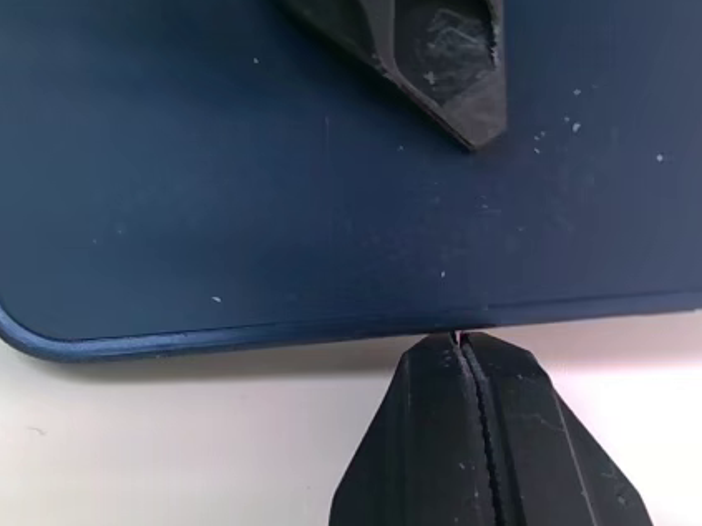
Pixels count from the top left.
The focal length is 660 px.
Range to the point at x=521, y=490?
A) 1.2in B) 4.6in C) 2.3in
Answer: C
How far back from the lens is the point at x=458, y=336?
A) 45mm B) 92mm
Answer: B
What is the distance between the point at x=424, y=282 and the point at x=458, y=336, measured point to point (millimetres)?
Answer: 9mm.
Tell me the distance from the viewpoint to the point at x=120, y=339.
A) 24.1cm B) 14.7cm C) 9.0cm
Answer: C
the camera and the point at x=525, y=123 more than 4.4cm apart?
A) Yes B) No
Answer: A
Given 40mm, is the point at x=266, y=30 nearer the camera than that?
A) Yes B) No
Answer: B
